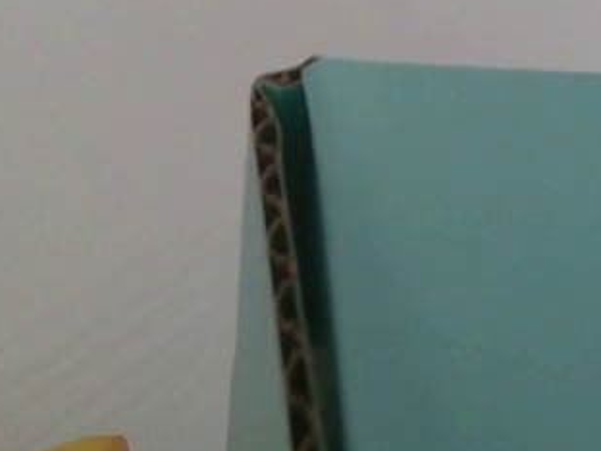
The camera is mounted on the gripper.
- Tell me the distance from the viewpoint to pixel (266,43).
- Roughly 182 millimeters from the viewpoint.
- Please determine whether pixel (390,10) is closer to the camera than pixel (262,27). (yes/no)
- No.
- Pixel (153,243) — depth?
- It's roughly 139 millimeters from the lens.
